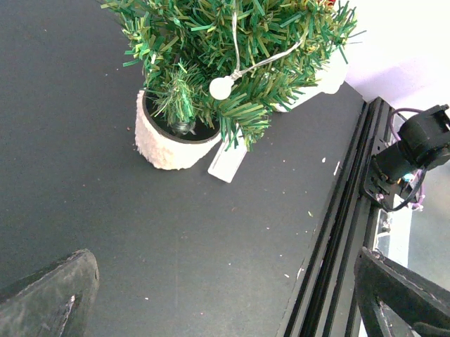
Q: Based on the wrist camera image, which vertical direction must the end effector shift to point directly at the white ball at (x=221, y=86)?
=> The answer is up.
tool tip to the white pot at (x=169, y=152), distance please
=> roughly 23 cm
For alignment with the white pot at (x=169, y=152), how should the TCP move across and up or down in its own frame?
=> Go 7 cm to the left and 4 cm down.
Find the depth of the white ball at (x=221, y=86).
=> Looks like 19 cm.
